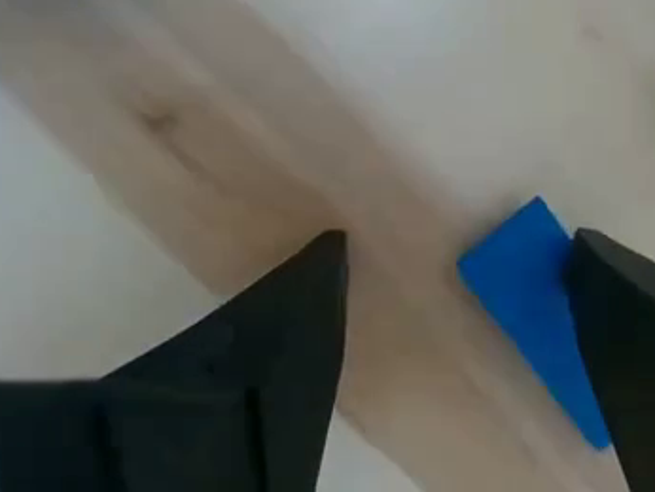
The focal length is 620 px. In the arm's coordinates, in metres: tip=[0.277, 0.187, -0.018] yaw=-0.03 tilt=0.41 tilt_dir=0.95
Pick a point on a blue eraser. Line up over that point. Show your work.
Blue eraser: pixel (512, 267)
Where the gripper would land: (458, 263)
Offset right in the picture ≈ 0.007 m
Offset up in the picture ≈ 0.000 m
Picture right, in the arm's axes = (cos(yaw), sin(yaw)) = (cos(-0.03), sin(-0.03)) = (1.000, -0.030)
Picture up, in the arm's axes = (-sin(yaw), cos(yaw)) = (0.030, 1.000)
Move = offset right × picture right + offset up × picture up = 0.007 × (1.000, -0.030) + 0.000 × (0.030, 1.000) = (0.007, 0.000) m
Target = tip + move = (0.277, 0.187) + (0.007, 0.000) = (0.284, 0.187) m
Distance to move = √(0.007² + 0.000²) = 0.007 m
Lined up already (within 0.02 m)? 0.007 < 0.02, so yes
